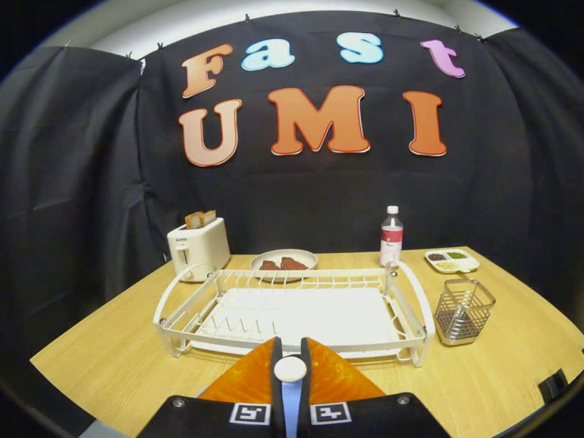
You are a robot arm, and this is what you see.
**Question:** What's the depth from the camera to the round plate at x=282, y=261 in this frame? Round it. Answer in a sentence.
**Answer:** The distance between the camera and the round plate at x=282, y=261 comes out to 71 cm.

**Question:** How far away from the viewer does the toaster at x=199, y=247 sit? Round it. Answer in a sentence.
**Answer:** The depth at the toaster at x=199, y=247 is 58 cm.

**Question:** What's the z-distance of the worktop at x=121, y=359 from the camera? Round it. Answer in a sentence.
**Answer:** The distance between the lens and the worktop at x=121, y=359 is 27 cm.

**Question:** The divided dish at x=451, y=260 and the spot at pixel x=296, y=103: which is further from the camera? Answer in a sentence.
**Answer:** Of the divided dish at x=451, y=260 and the spot at pixel x=296, y=103, the camera is farther from the spot at pixel x=296, y=103.

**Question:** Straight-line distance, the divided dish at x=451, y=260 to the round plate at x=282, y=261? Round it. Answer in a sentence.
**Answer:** The straight-line distance between the divided dish at x=451, y=260 and the round plate at x=282, y=261 is 52 cm.

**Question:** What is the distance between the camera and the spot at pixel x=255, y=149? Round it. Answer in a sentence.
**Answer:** Along the camera's viewing axis, the spot at pixel x=255, y=149 is 85 cm out.

